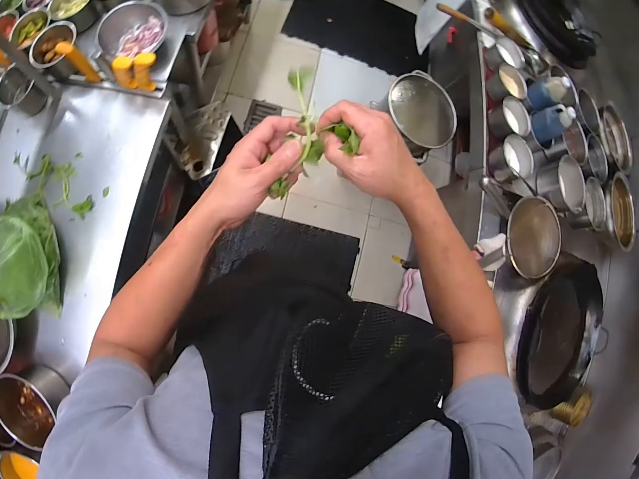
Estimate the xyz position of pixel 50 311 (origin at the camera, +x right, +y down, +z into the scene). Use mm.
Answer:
(-546, 170, 504)

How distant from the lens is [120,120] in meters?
0.562

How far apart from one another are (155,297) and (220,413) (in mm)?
169

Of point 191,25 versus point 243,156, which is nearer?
point 243,156

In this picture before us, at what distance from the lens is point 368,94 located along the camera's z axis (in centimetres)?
165.9

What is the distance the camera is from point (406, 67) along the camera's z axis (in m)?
1.710

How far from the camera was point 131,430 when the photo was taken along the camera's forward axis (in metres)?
0.169

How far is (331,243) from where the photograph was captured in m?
1.568

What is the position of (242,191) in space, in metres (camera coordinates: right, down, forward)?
(-0.080, -0.050, 0.335)

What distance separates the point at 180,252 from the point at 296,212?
1.214m

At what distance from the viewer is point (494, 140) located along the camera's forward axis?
2.837 ft

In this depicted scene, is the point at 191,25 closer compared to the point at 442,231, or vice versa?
the point at 442,231

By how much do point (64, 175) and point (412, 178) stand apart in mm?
643

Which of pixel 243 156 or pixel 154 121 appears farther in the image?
pixel 154 121

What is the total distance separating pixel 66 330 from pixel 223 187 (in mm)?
517

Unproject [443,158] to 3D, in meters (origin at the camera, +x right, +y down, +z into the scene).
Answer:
(0.734, -0.441, 1.770)

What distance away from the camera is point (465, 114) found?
993 mm

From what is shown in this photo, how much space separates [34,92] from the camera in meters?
0.440

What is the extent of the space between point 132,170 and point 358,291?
3.785 feet

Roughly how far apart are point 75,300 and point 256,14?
1.749 meters

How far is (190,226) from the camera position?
33.7 cm
